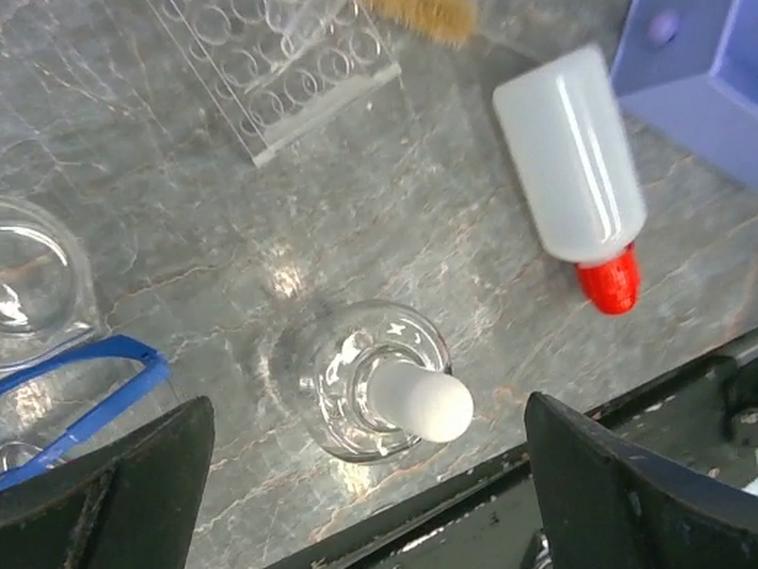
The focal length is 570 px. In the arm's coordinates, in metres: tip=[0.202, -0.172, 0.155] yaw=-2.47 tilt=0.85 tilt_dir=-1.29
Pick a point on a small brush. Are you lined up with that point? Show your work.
Small brush: at (440, 15)
Spot straight below the gripper: (252, 346)
Offset right in the picture ≈ 0.096 m
Offset up in the picture ≈ 0.166 m
Picture right, in the arm's axes = (cos(yaw), sin(yaw)) = (cos(-2.47), sin(-2.47)) = (-0.783, -0.622)
Picture up, in the arm's axes = (-sin(yaw), cos(yaw)) = (0.622, -0.783)
Move = offset right × picture right + offset up × picture up = 0.096 × (-0.783, -0.622) + 0.166 × (0.622, -0.783) = (0.028, -0.190) m
New position = tip + move = (0.202, -0.172) + (0.028, -0.190) = (0.230, -0.362) m
Distance to move = √(0.028² + (-0.190)²) = 0.192 m
Lined up (within 0.02 m)? 0.192 ≥ 0.02, so no
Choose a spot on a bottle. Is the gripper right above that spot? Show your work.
Bottle: at (559, 117)
Spot straight below the gripper: (252, 346)
Offset right in the picture ≈ 0.151 m
Offset up in the picture ≈ 0.115 m
Picture right, in the arm's axes = (cos(yaw), sin(yaw)) = (cos(-2.47), sin(-2.47)) = (-0.783, -0.622)
Picture up, in the arm's axes = (-sin(yaw), cos(yaw)) = (0.622, -0.783)
Move = offset right × picture right + offset up × picture up = 0.151 × (-0.783, -0.622) + 0.115 × (0.622, -0.783) = (-0.047, -0.184) m
New position = tip + move = (0.202, -0.172) + (-0.047, -0.184) = (0.155, -0.356) m
Distance to move = √((-0.047)² + (-0.184)²) = 0.190 m
Lined up (within 0.02 m)? 0.190 ≥ 0.02, so no
